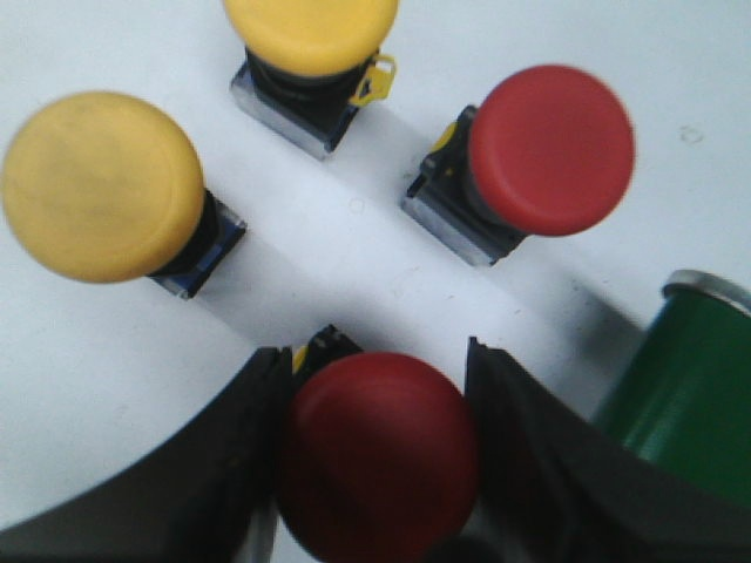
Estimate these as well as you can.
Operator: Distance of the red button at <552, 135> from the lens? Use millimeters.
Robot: It's 128 millimetres away.
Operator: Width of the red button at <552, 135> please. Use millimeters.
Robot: Best guess: 38 millimetres.
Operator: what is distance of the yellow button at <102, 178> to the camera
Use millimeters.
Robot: 114 millimetres or so.
